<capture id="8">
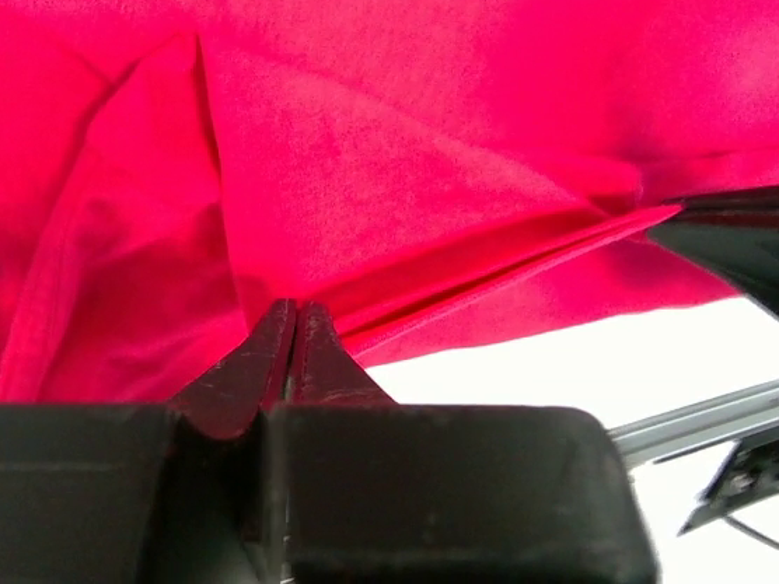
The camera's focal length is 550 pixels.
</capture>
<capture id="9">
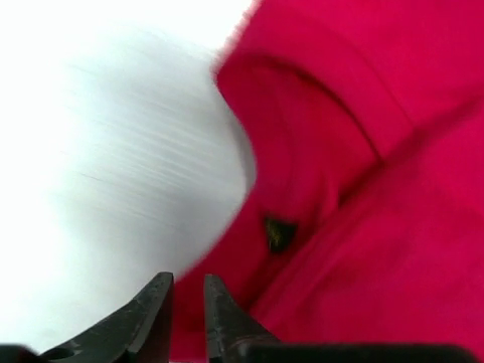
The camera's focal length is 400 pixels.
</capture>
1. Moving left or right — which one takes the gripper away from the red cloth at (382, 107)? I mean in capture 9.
left
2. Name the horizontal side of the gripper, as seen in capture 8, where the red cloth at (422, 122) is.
right
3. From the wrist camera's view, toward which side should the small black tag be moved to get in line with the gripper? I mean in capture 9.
left
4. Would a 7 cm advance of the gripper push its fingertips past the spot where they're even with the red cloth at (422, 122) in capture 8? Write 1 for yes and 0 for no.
0
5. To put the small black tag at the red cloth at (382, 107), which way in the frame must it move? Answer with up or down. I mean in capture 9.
up
